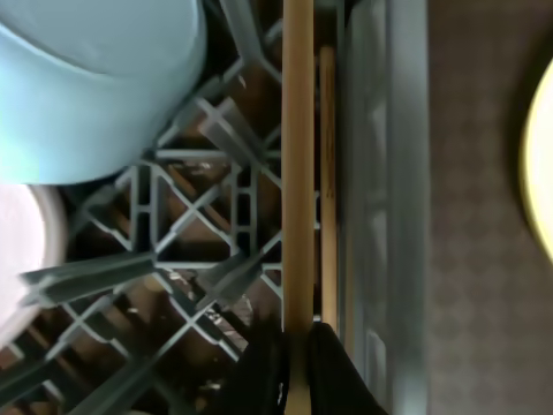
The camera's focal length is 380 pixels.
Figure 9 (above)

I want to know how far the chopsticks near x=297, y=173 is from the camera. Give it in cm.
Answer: 8.2 centimeters.
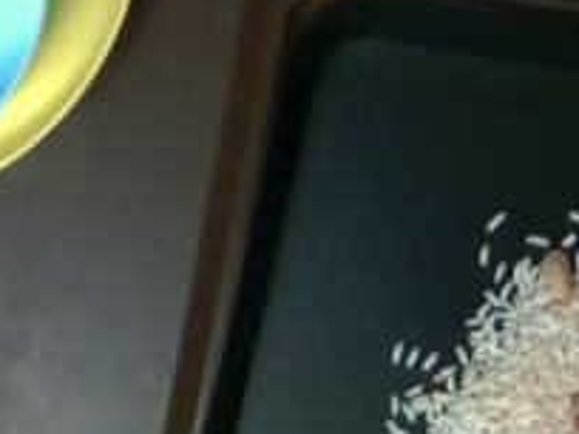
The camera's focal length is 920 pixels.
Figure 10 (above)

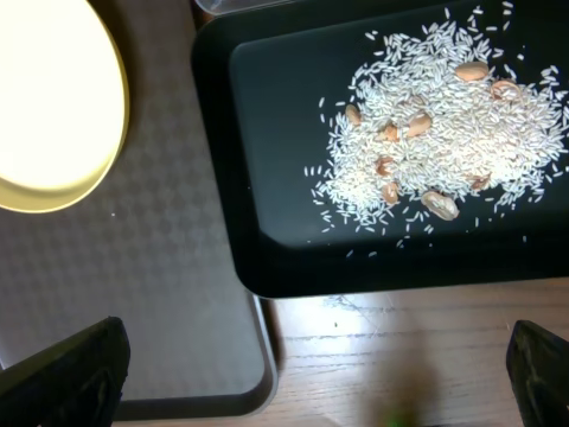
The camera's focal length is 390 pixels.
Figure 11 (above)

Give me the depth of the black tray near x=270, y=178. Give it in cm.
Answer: 29.1 centimeters.
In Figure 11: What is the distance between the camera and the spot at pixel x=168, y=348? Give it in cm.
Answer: 35.3 centimeters.
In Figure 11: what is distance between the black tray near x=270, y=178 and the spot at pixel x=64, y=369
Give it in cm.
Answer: 22.5 centimeters.
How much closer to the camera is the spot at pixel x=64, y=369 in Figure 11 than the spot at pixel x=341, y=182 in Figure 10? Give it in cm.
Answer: 22.6 centimeters.
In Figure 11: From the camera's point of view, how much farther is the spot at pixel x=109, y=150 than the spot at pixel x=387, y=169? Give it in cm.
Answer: 4.1 centimeters.
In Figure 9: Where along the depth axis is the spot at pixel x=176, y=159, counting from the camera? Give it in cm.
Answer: 18.5 centimeters.
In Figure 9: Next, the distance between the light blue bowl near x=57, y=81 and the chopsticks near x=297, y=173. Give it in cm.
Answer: 6.9 centimeters.
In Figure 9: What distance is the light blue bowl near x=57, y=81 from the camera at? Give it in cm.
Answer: 10.0 centimeters.
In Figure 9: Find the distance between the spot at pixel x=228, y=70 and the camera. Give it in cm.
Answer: 18.6 centimeters.
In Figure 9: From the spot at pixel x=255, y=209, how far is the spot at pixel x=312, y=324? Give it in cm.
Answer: 9.8 centimeters.
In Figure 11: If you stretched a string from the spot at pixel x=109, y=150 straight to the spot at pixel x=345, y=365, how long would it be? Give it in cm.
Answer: 26.1 centimeters.
